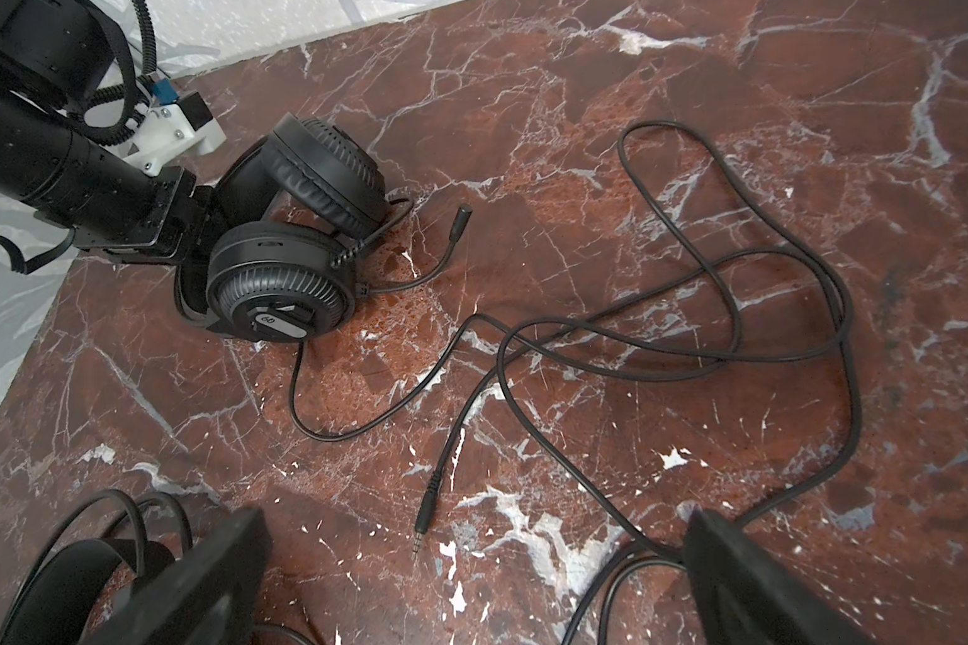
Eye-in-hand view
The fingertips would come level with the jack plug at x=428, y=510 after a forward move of 114 millimeters.
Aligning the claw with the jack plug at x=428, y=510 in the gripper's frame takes 23 millimeters to the left and 145 millimeters down.
